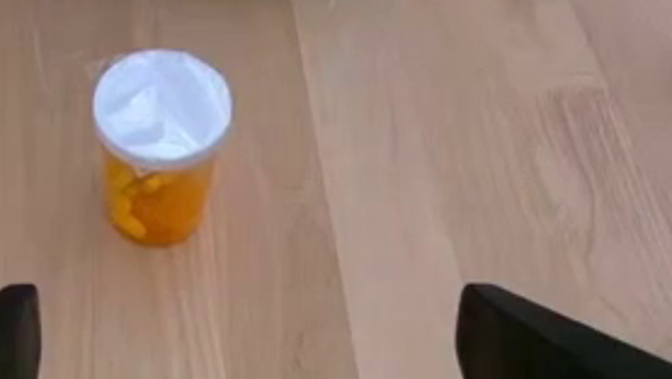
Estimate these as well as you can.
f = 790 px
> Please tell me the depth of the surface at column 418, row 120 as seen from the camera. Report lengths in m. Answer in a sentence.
The surface at column 418, row 120 sits 0.353m from the camera.
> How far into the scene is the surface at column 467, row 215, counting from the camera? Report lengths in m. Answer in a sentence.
The surface at column 467, row 215 has a depth from the camera of 0.333m.
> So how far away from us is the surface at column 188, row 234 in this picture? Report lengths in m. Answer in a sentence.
The surface at column 188, row 234 has a depth from the camera of 0.296m.
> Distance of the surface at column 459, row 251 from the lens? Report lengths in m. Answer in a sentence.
Seen from the camera, the surface at column 459, row 251 lies at a depth of 0.323m.
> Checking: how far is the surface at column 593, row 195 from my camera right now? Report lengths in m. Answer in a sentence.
The surface at column 593, row 195 appears at a camera distance of 0.353m.
